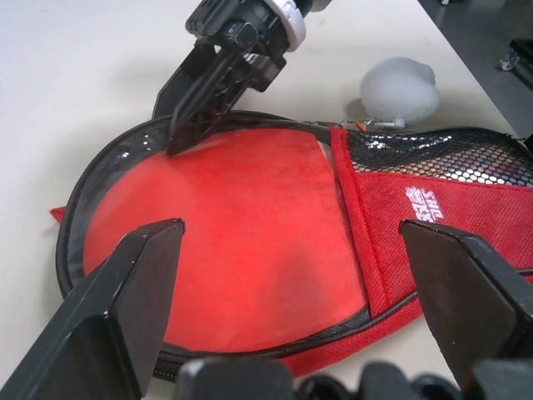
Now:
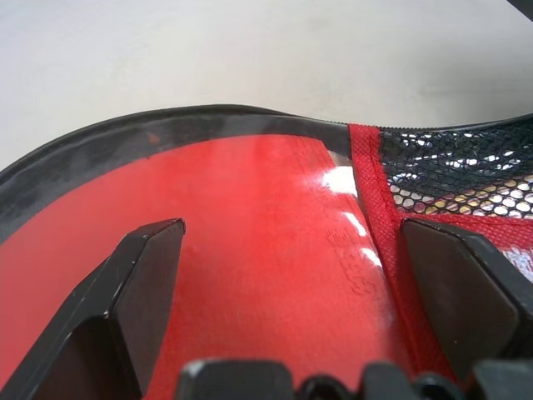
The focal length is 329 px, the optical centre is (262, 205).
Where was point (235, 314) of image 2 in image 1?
[273, 203]
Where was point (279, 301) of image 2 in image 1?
[294, 198]
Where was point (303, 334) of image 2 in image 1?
[305, 212]
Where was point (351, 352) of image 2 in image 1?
[327, 219]
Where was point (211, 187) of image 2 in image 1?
[257, 150]
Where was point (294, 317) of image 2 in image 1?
[301, 205]
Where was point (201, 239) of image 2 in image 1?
[254, 173]
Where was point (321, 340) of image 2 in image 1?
[314, 215]
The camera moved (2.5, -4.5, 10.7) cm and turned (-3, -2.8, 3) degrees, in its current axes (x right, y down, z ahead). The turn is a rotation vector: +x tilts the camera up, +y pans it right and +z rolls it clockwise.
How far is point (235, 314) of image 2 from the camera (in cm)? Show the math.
Same point in image 1: (273, 203)
Lens distortion: small
Corrected for the turn = (273, 203) rotated by (3, 2.8, -3) degrees = (289, 185)
Parallax in y = 185 - 314 = -129 px
Pixels from centre = 185 - 205 = -20 px
Depth = (focal length * move down - pixels from centre * move ahead) / parallax = (329 * (-4.5) - (-20) * 10.7) / (-129) = (-1480.5 - (-214)) / (-129) = -1266.5 / (-129) = 9.8 cm
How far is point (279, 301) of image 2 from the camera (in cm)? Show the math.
Same point in image 1: (294, 198)
Lens distortion: small
Corrected for the turn = (294, 198) rotated by (3, 2.8, -3) degrees = (310, 179)
Parallax in y = 179 - 301 = -122 px
Pixels from centre = 179 - 205 = -26 px
Depth = (focal length * move down - pixels from centre * move ahead) / parallax = (329 * (-4.5) - (-26) * 10.7) / (-122) = (-1480.5 - (-278.2)) / (-122) = -1202.3 / (-122) = 9.9 cm
